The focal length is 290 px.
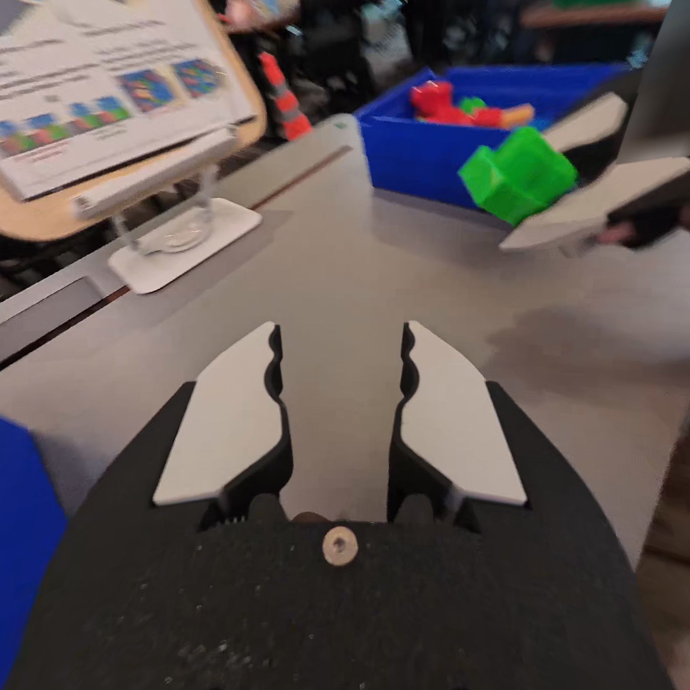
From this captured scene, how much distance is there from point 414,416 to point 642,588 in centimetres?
28.9

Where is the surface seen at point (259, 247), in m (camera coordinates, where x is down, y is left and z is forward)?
(-0.148, 0.130, 0.438)

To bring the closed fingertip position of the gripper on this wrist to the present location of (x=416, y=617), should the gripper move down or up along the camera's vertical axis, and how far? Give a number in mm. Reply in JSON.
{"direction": "down", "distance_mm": 49}

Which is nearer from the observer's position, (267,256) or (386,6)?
(267,256)

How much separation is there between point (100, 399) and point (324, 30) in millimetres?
2972

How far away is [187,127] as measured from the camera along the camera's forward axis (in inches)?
13.76

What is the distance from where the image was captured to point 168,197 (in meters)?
2.270

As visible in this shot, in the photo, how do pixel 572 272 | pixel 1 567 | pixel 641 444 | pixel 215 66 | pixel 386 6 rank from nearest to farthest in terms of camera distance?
pixel 1 567 → pixel 641 444 → pixel 572 272 → pixel 215 66 → pixel 386 6

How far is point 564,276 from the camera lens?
31.2cm

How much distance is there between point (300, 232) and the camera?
0.444m

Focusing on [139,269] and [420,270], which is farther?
[139,269]

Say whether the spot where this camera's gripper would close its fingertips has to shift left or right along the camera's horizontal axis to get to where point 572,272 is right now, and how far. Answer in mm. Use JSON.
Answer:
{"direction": "right", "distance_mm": 248}

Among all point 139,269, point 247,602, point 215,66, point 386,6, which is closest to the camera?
point 247,602

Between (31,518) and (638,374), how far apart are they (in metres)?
0.473

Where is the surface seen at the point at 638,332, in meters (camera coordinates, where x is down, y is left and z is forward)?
(-0.011, -0.264, 0.260)

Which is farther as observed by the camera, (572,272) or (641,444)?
(572,272)

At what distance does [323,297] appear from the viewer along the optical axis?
0.351 m

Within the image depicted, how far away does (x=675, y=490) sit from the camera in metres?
0.237

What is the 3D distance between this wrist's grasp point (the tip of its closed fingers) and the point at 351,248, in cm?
28.6

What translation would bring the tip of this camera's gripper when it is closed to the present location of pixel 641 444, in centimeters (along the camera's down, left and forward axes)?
(8.1, -21.5, 6.5)

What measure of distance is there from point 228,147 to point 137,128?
0.315 feet

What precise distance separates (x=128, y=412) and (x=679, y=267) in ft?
1.903

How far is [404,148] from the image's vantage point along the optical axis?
0.401 m

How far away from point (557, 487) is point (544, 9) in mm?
1895

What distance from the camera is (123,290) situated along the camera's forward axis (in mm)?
429

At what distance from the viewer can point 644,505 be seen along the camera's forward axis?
188 mm

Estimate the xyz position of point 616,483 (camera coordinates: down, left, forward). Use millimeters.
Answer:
(94, -184, 197)
